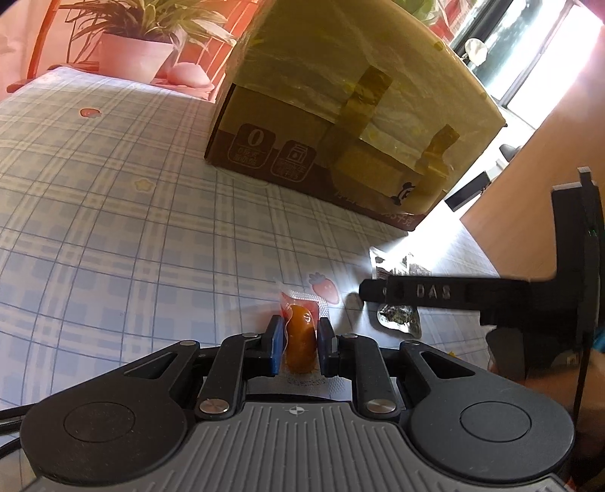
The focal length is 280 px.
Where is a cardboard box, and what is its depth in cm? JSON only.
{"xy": [320, 117], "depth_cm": 22.9}
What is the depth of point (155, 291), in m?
0.145
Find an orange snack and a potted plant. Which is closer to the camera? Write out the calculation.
Orange snack: at (301, 349), depth ≈ 14.1 cm
Potted plant: at (141, 41), depth ≈ 31.9 cm
Comparison: 14.1 < 31.9
Answer: orange snack
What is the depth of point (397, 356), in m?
0.090
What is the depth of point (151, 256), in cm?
15.8
